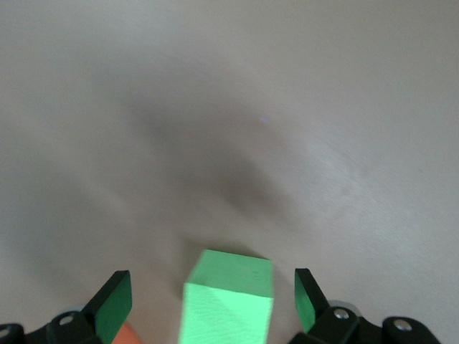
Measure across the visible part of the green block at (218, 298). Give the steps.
Real size ≈ 6.3 cm
Opposite edges: (184, 296), (272, 303)
Size in pixels = sqrt((272 - 184)^2 + (303 - 296)^2) = 88 px
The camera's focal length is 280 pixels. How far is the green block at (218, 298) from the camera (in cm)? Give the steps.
Distance = focal length * real size / size in pixels = 280 * 6.3 / 88 = 20.0 cm
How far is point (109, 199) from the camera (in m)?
0.26
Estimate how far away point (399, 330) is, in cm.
9.2
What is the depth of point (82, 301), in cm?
27.4
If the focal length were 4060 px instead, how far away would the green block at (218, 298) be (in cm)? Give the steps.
Distance = focal length * real size / size in pixels = 4060 * 6.3 / 88 = 290.7 cm
